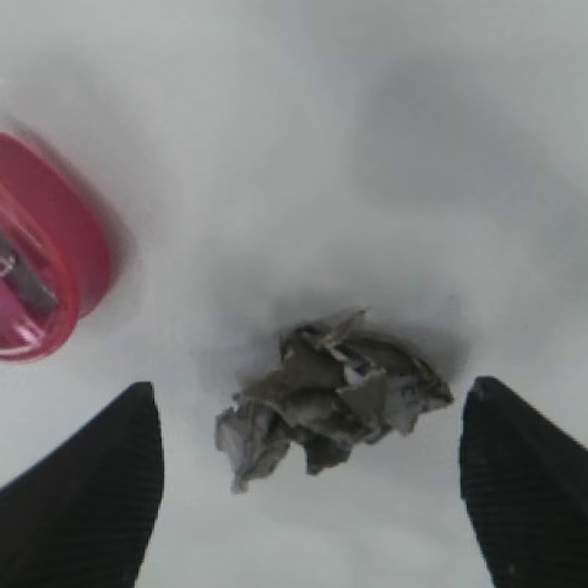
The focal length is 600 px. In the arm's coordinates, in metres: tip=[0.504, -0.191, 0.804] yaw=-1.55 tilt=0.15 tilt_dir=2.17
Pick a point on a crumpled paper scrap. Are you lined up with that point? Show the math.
Crumpled paper scrap: pixel (332, 387)
Where the gripper would land: (308, 397)
Error right in the image ≈ 0.004 m
Error up in the image ≈ 0.002 m
Image right, in the arm's axes = (cos(yaw), sin(yaw)) = (cos(-1.55), sin(-1.55)) = (0.021, -1.000)
Image up, in the arm's axes = (-sin(yaw), cos(yaw)) = (1.000, 0.021)
Move = error right · image right + error up · image up = 0.004 · (0.021, -1.000) + 0.002 · (1.000, 0.021) = (0.002, -0.004) m
Target = tip + move = (0.504, -0.191) + (0.002, -0.004) = (0.506, -0.195) m
Distance to move = √(0.002² + (-0.004)²) = 0.004 m
Lined up (within 0.02 m)? 0.004 < 0.02, so yes
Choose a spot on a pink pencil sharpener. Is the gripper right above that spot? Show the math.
Pink pencil sharpener: pixel (6, 252)
Where the gripper would land: (308, 397)
Error right in the image ≈ -0.056 m
Error up in the image ≈ 0.029 m
Image right, in the arm's axes = (cos(yaw), sin(yaw)) = (cos(-1.55), sin(-1.55)) = (0.021, -1.000)
Image up, in the arm's axes = (-sin(yaw), cos(yaw)) = (1.000, 0.021)
Move = error right · image right + error up · image up = -0.056 · (0.021, -1.000) + 0.029 · (1.000, 0.021) = (0.028, 0.057) m
Target = tip + move = (0.504, -0.191) + (0.028, 0.057) = (0.532, -0.134) m
Distance to move = √(0.028² + 0.057²) = 0.064 m
Lined up (within 0.02 m)? 0.064 ≥ 0.02, so no
